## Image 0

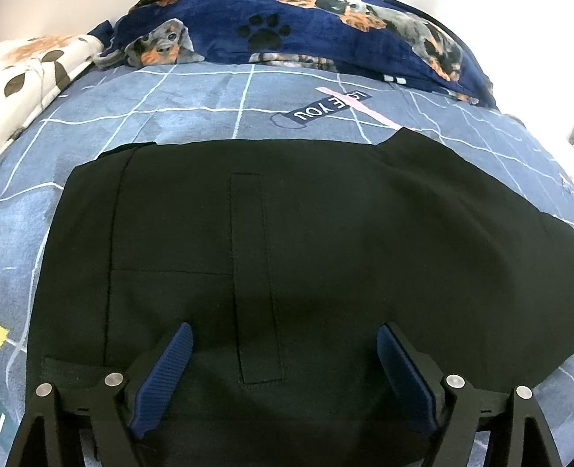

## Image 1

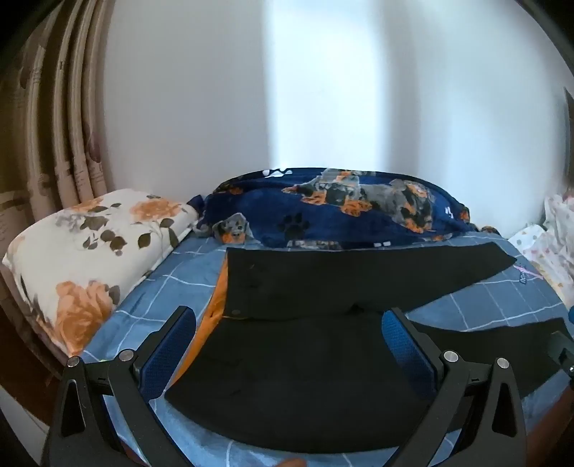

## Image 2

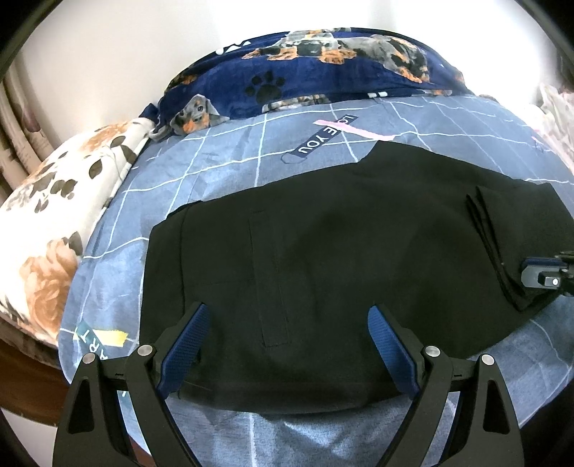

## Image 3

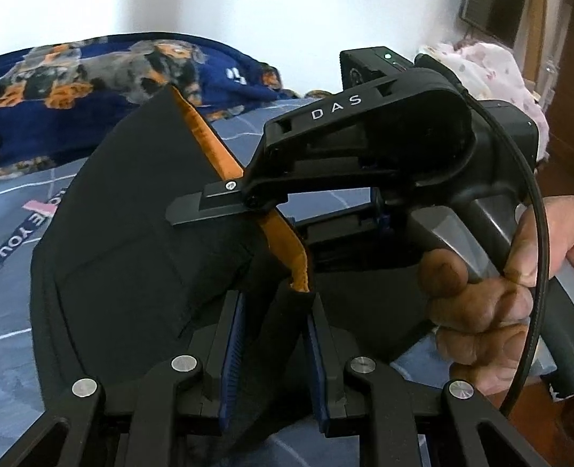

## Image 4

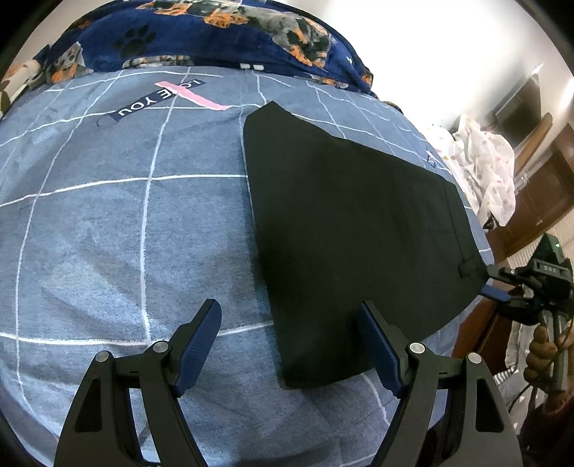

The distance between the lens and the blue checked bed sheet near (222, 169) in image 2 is 29.0 cm.
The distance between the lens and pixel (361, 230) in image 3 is 17.2 cm.
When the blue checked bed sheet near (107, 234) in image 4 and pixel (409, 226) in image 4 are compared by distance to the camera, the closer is the blue checked bed sheet near (107, 234) in image 4.
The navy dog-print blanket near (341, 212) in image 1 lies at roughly 52.3 cm from the camera.
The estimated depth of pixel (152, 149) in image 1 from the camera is 64.6 cm.
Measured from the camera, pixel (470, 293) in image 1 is 34.8 cm away.
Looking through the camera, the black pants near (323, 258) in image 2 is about 16.2 cm away.
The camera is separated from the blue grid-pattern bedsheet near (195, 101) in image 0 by 25.9 cm.
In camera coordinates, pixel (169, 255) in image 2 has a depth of 17.7 cm.
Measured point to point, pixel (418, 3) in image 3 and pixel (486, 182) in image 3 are 119.5 cm apart.
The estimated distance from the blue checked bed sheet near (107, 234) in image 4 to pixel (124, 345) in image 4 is 7.7 cm.
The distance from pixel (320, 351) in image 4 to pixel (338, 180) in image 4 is 13.8 cm.
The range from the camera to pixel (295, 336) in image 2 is 13.6 cm.
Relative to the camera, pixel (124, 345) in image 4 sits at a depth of 9.2 cm.
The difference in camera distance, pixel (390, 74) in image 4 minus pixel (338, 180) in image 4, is 36.4 cm.
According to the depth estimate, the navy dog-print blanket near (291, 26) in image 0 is 31.8 cm from the camera.
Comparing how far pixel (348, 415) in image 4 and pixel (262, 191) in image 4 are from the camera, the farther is pixel (262, 191) in image 4.
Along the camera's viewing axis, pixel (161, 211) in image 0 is 12.7 cm out.
